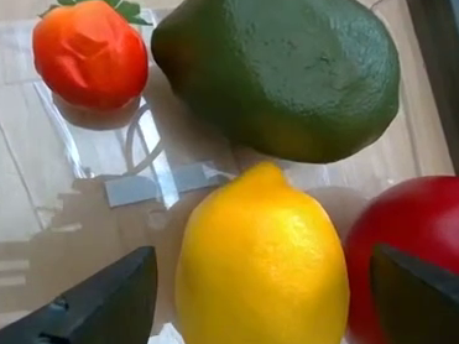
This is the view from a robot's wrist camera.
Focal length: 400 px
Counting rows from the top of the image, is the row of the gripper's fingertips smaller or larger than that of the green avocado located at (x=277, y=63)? The row number is larger for the gripper's fingertips.
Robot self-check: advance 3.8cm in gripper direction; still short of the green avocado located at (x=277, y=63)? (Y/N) N
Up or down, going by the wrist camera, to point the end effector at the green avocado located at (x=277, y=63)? Shift up, then it points at the green avocado located at (x=277, y=63).
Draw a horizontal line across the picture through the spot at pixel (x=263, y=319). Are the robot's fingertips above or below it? In the picture, the robot's fingertips are above the spot at pixel (x=263, y=319).
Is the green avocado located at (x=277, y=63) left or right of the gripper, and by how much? Maybe 0.5cm to the right.
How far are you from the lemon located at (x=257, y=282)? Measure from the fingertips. Roughly 1.6cm.
